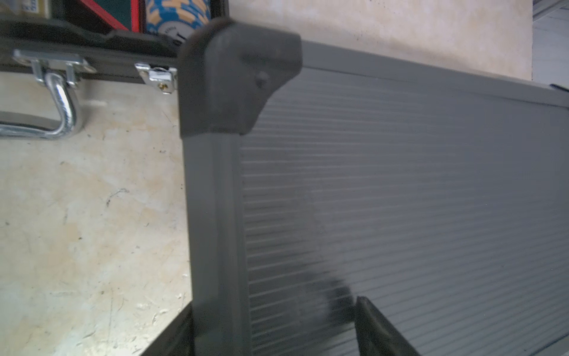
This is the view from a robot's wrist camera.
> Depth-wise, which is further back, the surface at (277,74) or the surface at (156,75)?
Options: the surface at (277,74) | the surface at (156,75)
the surface at (156,75)
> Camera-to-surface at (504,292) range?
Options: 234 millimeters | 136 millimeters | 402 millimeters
136 millimeters
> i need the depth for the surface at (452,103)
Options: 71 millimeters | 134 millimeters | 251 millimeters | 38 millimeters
134 millimeters
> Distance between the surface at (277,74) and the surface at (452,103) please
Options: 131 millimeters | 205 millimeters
131 millimeters
